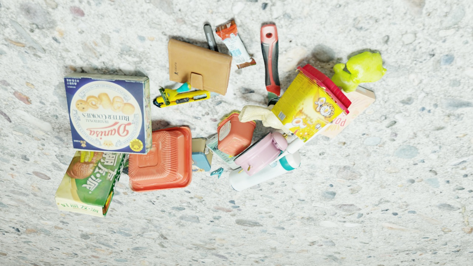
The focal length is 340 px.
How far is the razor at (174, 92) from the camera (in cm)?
74.5
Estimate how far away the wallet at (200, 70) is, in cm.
70.9
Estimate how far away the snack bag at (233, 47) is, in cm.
67.2
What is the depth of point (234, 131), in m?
0.806
